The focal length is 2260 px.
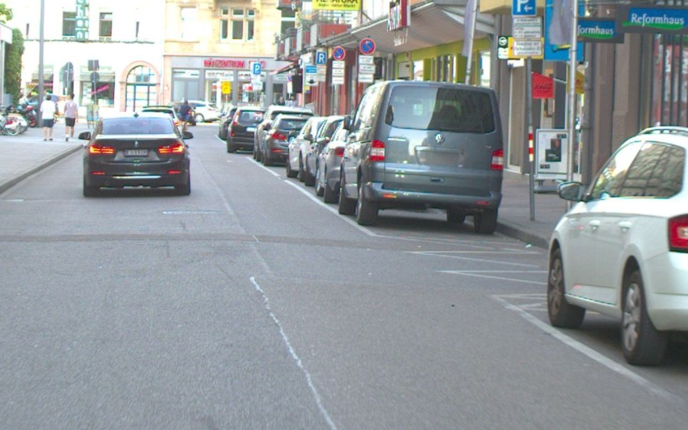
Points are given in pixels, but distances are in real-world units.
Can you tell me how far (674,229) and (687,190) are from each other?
0.84 ft

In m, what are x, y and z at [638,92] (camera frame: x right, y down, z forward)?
(4.68, -1.94, 36.21)

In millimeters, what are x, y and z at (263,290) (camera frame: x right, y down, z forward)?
(-641, 598, 18027)

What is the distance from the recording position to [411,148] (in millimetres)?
29840

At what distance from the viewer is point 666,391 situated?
12708 mm

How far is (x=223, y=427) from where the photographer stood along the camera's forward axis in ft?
34.7

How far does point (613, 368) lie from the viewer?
13805 millimetres

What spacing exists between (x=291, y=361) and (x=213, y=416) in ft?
7.75

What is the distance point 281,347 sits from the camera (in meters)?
14.0

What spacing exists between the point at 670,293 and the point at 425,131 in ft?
53.3

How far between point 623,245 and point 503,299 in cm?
350

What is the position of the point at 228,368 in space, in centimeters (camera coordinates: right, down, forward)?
(-66, 88, 1295)

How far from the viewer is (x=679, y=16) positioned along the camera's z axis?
30.6 m

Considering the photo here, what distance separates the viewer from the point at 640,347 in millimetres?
14457

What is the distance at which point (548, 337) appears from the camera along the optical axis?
15.6 meters

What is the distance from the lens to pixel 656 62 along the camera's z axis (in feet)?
116
